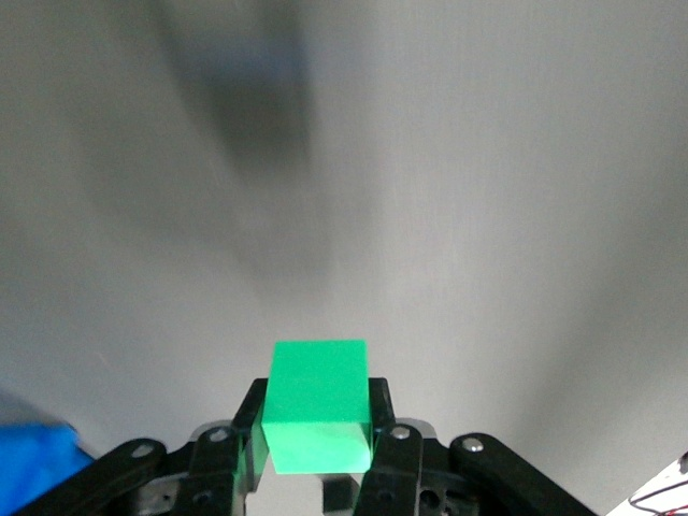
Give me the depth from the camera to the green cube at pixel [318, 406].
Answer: 5.3 inches
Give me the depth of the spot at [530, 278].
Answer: 10.0 inches
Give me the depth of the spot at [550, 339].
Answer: 11.7 inches
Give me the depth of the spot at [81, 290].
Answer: 9.8 inches
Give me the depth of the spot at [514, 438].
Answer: 16.1 inches
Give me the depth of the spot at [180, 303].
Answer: 10.2 inches
